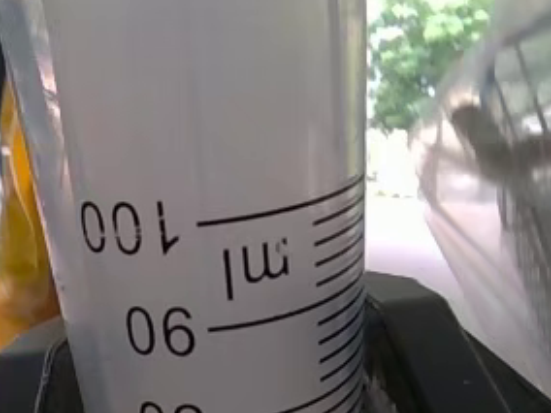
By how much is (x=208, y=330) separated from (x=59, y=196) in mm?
19

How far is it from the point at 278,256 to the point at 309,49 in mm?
18

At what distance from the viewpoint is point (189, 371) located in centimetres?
7.1

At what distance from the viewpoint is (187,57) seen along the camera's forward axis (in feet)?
0.216

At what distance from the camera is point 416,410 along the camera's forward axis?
68mm

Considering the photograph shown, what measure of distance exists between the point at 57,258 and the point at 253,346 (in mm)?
21

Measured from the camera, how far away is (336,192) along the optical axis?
0.073 m

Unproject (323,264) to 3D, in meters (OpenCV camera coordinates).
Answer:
(0.004, 0.006, 0.073)

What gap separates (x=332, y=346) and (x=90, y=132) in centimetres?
3.1

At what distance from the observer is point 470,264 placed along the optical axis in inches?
13.03

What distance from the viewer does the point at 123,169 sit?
0.220 ft

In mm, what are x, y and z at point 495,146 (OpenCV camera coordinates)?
(83, -22, 317)

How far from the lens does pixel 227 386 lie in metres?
0.072

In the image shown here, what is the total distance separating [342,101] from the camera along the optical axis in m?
0.073

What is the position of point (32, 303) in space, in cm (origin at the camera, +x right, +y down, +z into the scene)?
(-15.3, 6.1, 46.4)

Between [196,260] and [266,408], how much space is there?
0.017 meters

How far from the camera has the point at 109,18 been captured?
0.213ft

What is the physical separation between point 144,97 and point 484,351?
0.039 m
